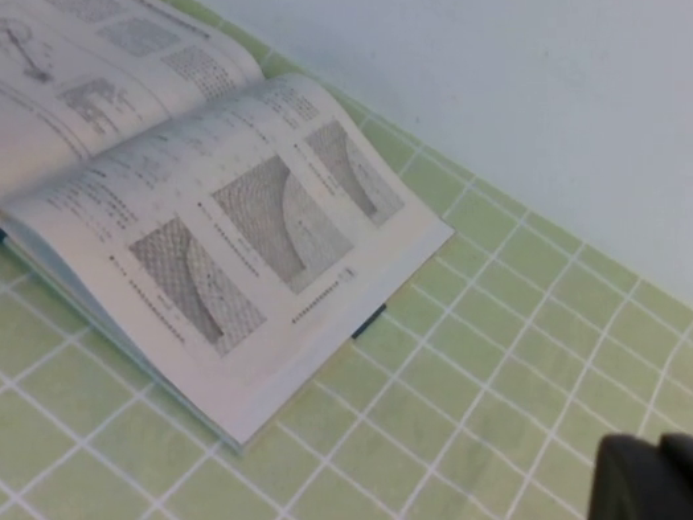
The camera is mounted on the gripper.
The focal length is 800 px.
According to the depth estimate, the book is 48.5 cm from the camera.
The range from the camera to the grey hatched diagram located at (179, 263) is 45.6 cm.
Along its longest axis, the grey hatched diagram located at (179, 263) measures 7.9 cm.
